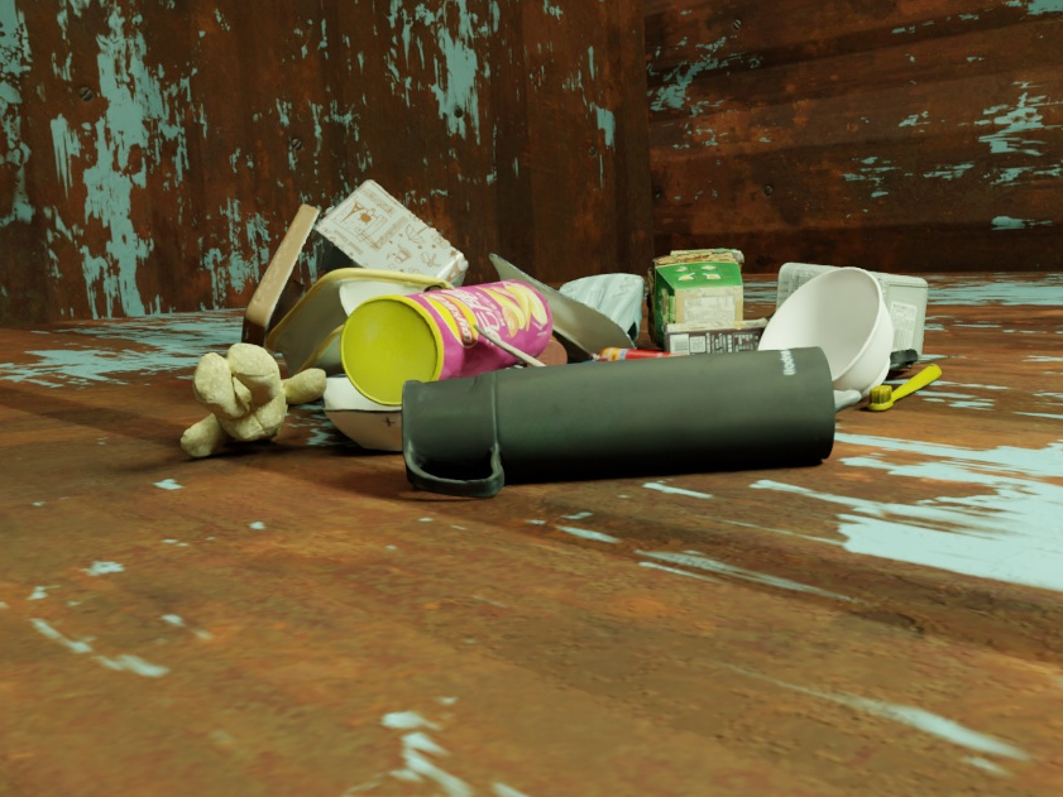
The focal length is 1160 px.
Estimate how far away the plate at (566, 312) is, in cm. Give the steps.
Opposite edges: (490, 261), (633, 343)
Real size parallel to the image plane ≈ 16.1 cm
Apparent size = √((633 - 490)² + (343 - 261)²) = 165 px
Depth = focal length × real size / apparent size = 1160 × 16.1 / 165 = 113.2 cm
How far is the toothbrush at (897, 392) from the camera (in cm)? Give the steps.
Opposite edges: (867, 403), (941, 373)
Real size parallel to the image plane ≈ 6.4 cm
Apparent size = √((941 - 867)² + (403 - 373)²) = 80 px
Depth = focal length × real size / apparent size = 1160 × 6.4 / 80 = 92.8 cm
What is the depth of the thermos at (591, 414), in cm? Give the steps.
Opposite edges: (402, 442), (832, 401)
Real size parallel to the image plane ≈ 24.8 cm
Apparent size = √((832 - 402)² + (442 - 401)²) = 432 px
Depth = focal length × real size / apparent size = 1160 × 24.8 / 432 = 66.6 cm
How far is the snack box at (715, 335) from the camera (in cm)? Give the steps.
Opposite edges: (663, 339), (762, 333)
Real size parallel to the image plane ≈ 10.0 cm
Apparent size = √((762 - 663)² + (339 - 333)²) = 99 px
Depth = focal length × real size / apparent size = 1160 × 10.0 / 99 = 117.2 cm
